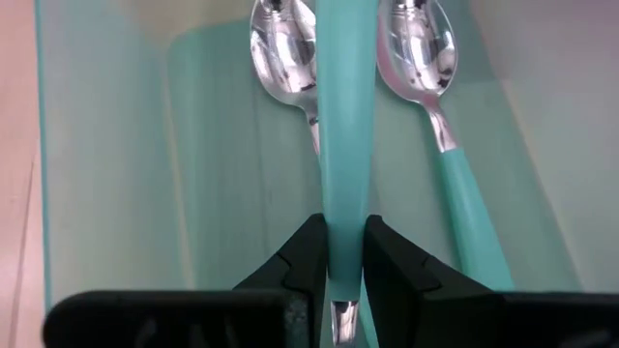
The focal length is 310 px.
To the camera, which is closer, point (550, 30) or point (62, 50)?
point (550, 30)

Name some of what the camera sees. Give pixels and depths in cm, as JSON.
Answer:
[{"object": "teal-handled spoon", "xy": [345, 116], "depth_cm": 8.4}]

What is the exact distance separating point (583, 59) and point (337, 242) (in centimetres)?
16.2

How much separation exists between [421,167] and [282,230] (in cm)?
7.2

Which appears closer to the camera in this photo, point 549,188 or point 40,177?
point 549,188

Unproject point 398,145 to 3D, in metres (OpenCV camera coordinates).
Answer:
(0.041, -0.015, 0.152)

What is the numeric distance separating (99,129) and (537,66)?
0.230m

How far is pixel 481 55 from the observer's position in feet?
0.522

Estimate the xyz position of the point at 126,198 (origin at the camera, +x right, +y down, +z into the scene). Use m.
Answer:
(-0.095, 0.011, 0.157)

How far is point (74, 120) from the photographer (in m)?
0.170

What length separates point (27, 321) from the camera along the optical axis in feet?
0.483

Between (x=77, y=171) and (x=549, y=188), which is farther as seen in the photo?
(x=77, y=171)

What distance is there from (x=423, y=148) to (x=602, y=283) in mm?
92

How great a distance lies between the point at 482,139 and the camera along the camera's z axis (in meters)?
0.150

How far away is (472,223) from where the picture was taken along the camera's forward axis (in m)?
0.133

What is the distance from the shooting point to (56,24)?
18.5 cm

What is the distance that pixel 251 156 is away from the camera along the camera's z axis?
0.515 ft

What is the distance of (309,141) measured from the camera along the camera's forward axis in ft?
0.513
